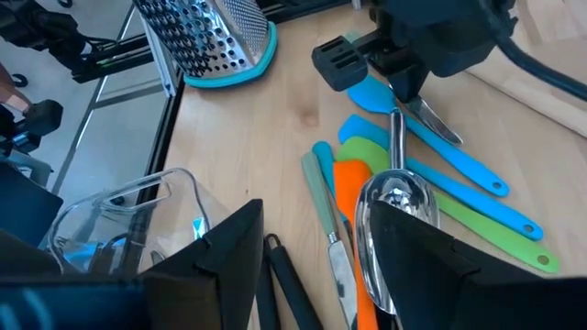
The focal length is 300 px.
Relative to my fingers, the silver spoon at (396, 187) is on my right.
